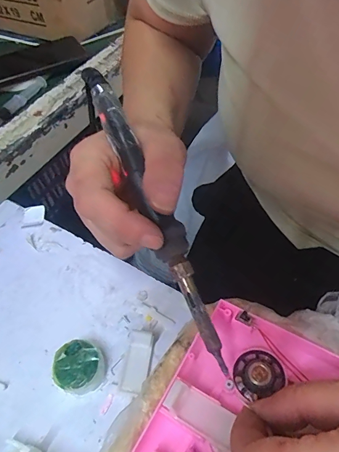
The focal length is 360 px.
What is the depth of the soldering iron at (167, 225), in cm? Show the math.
Edges: (81, 73), (231, 378)
Actual size parallel to the image plane ≈ 18.9 cm
Size in pixels = √((231 − 81)² + (378 − 73)²) = 340 px
Distance from the camera = focal length × actual size / size in pixels = 360 × 18.9 / 340 = 20.0 cm
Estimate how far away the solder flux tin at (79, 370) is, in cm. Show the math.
Edges: (79, 338), (79, 395)
Actual size parallel to the image plane ≈ 3.8 cm
Size in pixels = 395 − 338 = 57 px
Distance from the camera = focal length × actual size / size in pixels = 360 × 3.8 / 57 = 24.0 cm
